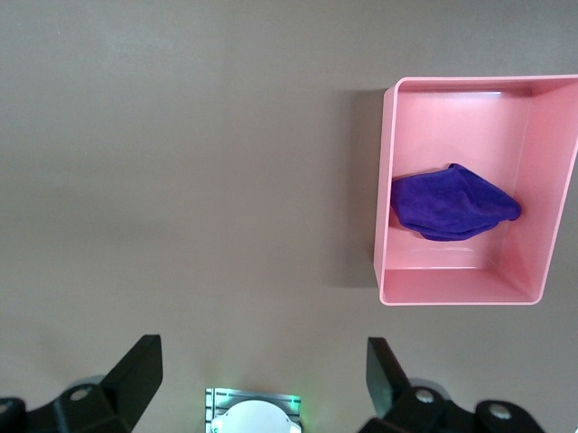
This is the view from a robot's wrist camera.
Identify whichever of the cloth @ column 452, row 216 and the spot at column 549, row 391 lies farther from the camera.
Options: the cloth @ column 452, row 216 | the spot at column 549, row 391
the spot at column 549, row 391
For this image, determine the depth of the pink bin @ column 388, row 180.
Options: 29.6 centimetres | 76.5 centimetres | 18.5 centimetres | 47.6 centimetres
47.6 centimetres
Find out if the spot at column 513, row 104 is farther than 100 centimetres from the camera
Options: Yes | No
No
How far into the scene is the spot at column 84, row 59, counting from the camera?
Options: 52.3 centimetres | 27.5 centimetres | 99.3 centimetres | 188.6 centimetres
52.3 centimetres
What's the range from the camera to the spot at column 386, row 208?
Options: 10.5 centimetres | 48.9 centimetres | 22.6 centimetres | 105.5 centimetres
48.9 centimetres
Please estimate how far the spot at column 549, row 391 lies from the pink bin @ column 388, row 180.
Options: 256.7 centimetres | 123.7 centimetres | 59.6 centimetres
59.6 centimetres
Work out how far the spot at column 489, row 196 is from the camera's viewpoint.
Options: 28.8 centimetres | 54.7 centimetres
54.7 centimetres
